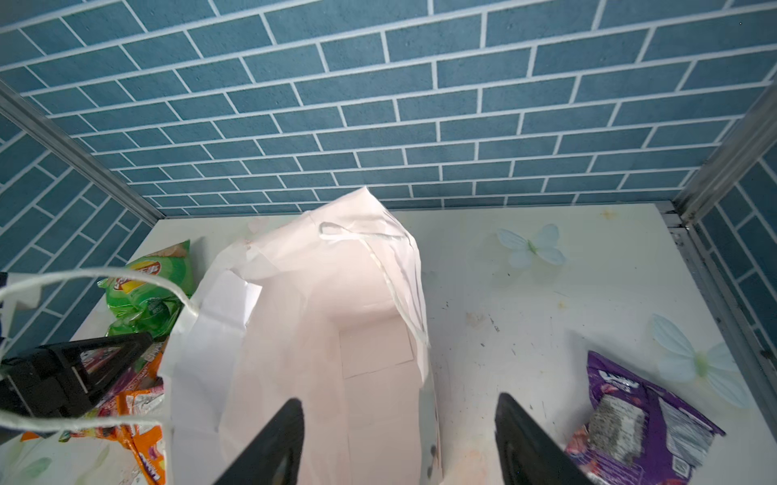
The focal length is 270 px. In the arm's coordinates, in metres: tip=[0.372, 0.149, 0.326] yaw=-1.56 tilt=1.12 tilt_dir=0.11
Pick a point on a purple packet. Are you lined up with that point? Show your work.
Purple packet: at (630, 411)
Spot straight below the gripper: (441, 456)
Gap right in the picture ≈ 0.204 m
Gap up in the picture ≈ 0.032 m
Picture right, in the arm's axes = (cos(yaw), sin(yaw)) = (cos(-1.56), sin(-1.56)) = (0.011, -1.000)
Picture up, in the arm's axes = (-sin(yaw), cos(yaw)) = (1.000, 0.011)
Move = gap right * picture right + gap up * picture up = 0.204 * (0.011, -1.000) + 0.032 * (1.000, 0.011) = (0.034, -0.204) m
Target = tip + move = (0.372, 0.149) + (0.034, -0.204) = (0.406, -0.055) m
Length of the move = sqrt(0.034^2 + (-0.204)^2) = 0.207 m
Lined up (within 0.02 m)? 0.207 >= 0.02, so no
